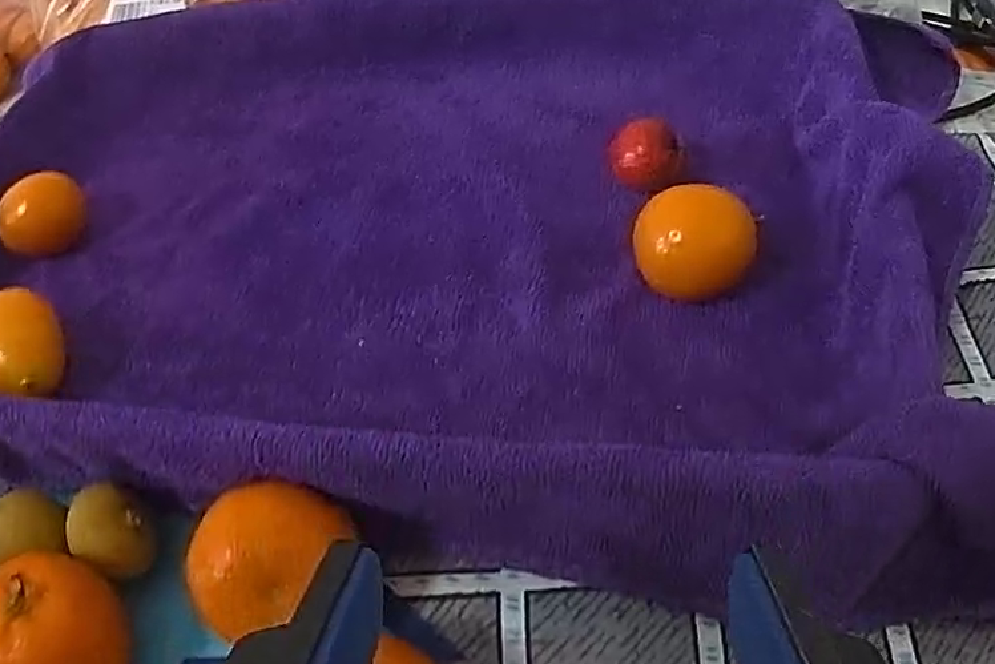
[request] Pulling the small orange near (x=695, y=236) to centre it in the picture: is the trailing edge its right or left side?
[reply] Right.
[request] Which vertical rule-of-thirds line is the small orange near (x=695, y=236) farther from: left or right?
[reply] Left.
